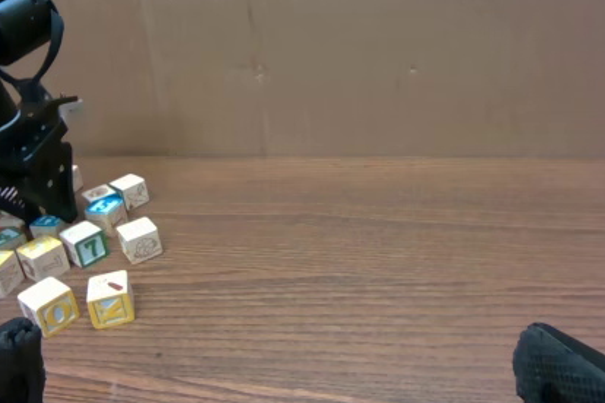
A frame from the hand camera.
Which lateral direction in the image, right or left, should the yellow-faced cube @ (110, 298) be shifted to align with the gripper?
right

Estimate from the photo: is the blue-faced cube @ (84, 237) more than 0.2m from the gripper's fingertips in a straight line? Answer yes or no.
yes

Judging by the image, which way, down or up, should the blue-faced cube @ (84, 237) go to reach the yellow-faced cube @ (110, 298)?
down

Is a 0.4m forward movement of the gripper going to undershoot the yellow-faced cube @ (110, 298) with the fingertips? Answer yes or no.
no

